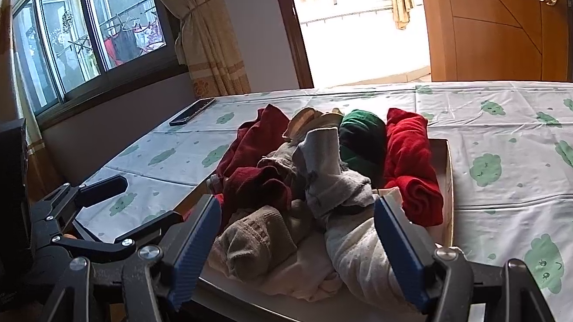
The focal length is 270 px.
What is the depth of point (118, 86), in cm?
125.1
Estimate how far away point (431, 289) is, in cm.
6.4
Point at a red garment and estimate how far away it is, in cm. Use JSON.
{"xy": [410, 170], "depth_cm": 24.4}
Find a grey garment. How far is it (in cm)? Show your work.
Pixel: (332, 185)
Edges: (313, 129), (344, 208)
Apparent size = √((344 - 313)² + (208 - 129)²) = 85 px
Physical size ≈ 7.0 cm
Depth = focal length × physical size / apparent size = 270 × 7.0 / 85 = 22.2 cm
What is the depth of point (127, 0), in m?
1.98
